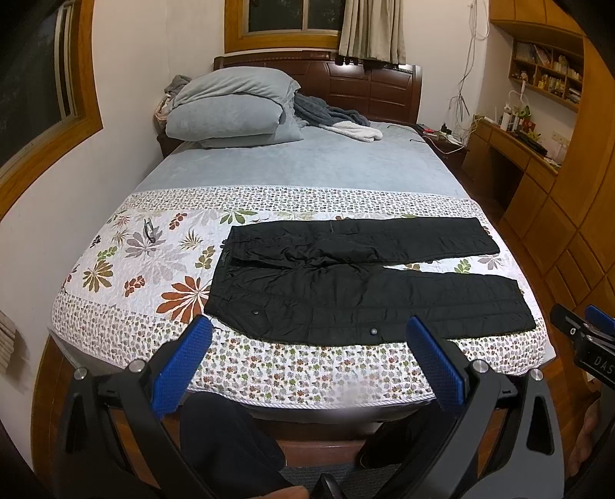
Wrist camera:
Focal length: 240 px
Please tell me the depth of the surface at (254,197) as seen from the camera. Give it in millimeters. Tell me briefly.
It's 905 mm away.

Where in the image do you see any pants, and how far from the camera (in millimeters)? Write "none" for anything that's not in the picture.
(346,296), 579 mm

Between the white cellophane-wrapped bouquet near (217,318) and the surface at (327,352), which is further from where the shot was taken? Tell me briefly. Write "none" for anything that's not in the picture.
none

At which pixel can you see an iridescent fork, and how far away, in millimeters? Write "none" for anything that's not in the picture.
none

Pick the nearer of the floral quilt near (154,269) and the surface at (325,406). Tell me briefly. Write "none" for anything that's not in the picture.
The surface at (325,406) is the nearer one.

Along the viewing direction, how far away is the bed near (269,369), in millimeters? Tell me briefly. Write "none" for anything that's not in the picture.
I'd estimate 451 mm.

Guess how far the waistband is from the lens. Give it in millimeters. Tell me briefly. Write "none" for anything that's not in the picture.
The waistband sits about 608 mm away.

